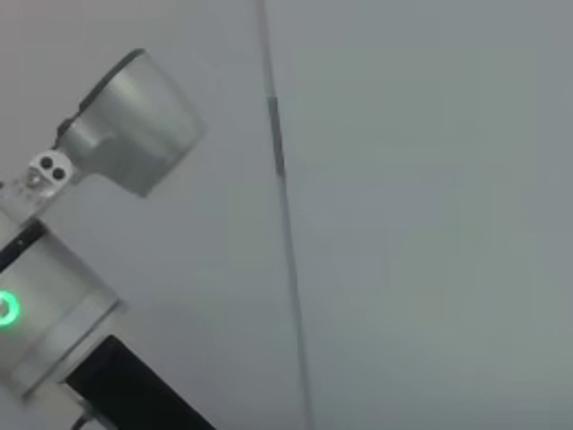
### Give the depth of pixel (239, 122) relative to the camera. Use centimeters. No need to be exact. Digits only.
76

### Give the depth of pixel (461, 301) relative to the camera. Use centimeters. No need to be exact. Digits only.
80

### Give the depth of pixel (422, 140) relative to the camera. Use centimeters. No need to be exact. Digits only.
77

